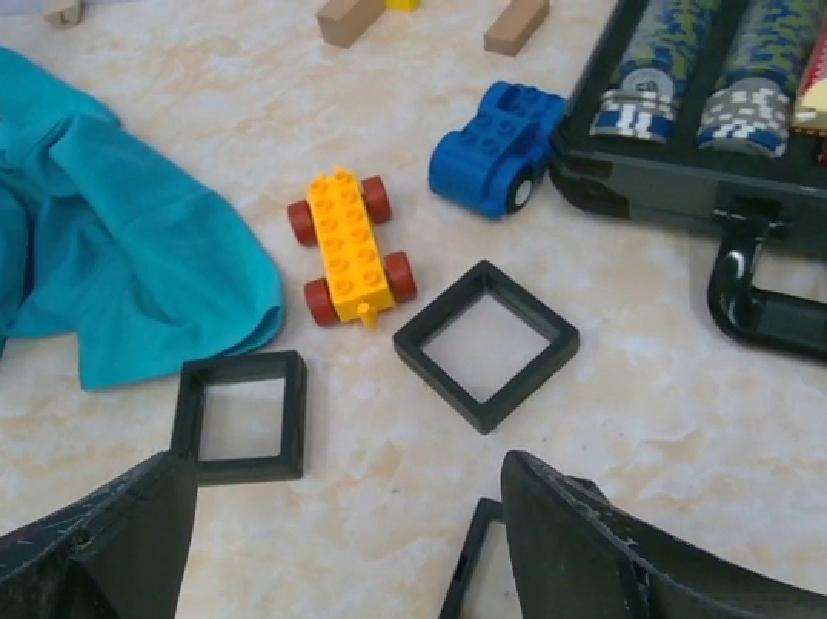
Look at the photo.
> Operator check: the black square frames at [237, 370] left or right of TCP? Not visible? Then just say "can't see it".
left
